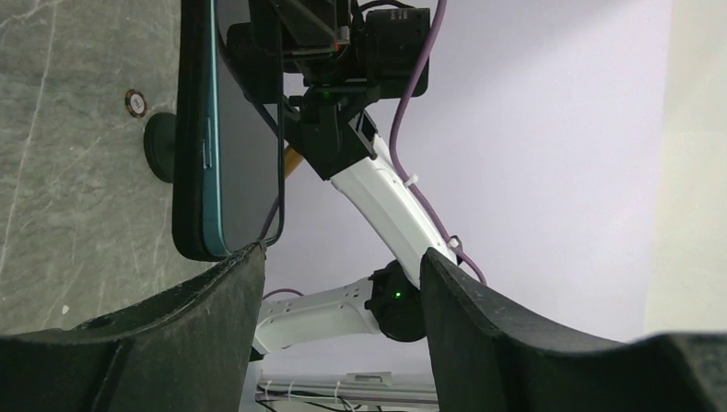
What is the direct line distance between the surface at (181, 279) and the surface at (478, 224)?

Around 58.4 centimeters, point to point.

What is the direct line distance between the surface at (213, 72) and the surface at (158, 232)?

Around 51.2 centimeters, point to point.

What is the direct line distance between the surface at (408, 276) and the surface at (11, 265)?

Around 40.2 centimeters, point to point.

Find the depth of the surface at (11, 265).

Estimated at 37.9 centimeters.

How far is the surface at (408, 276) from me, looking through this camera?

That's 45.5 centimeters.

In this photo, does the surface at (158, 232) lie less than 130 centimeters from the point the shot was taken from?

Yes

